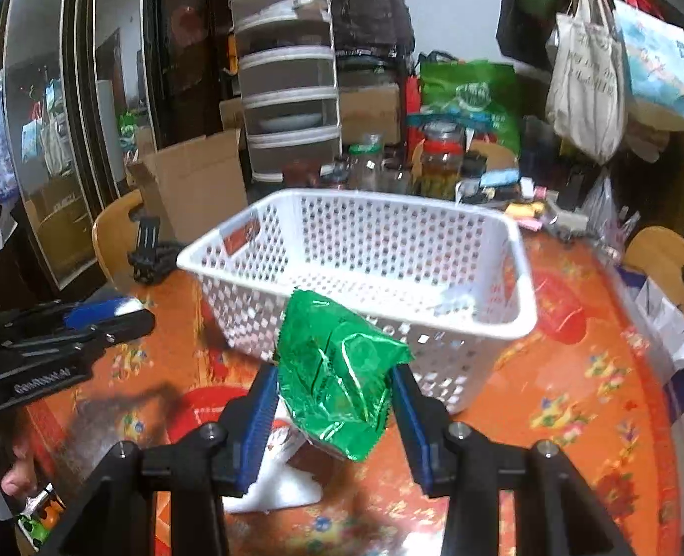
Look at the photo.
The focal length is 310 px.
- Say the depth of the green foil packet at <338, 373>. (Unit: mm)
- 118 millimetres
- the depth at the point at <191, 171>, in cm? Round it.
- 52 centimetres
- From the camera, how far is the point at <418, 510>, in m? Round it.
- 0.18 metres
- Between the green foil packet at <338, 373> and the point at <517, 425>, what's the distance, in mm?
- 220 millimetres
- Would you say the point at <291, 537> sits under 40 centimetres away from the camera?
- yes
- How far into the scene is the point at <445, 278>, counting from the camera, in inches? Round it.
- 15 inches
